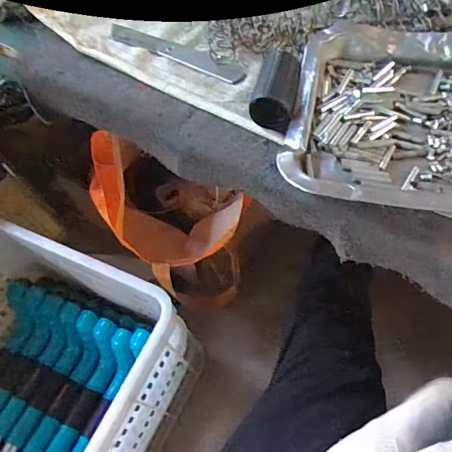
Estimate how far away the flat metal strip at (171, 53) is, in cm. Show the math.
Edges: (111, 27), (245, 77)
Actual size ≈ 13.5 cm
Size in pixels = sqrt((245 - 111)^2 + (77 - 27)^2) = 143 px
Focal length ≈ 430 px
Depth = focal length * actual size / size in pixels = 430 * 13.5 / 143 = 40.6 cm
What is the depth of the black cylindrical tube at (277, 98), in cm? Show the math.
Edges: (289, 52), (264, 128)
Actual size ≈ 6.5 cm
Size in pixels = sqrt((289 - 264)^2 + (128 - 52)^2) = 80 px
Depth = focal length * actual size / size in pixels = 430 * 6.5 / 80 = 34.9 cm
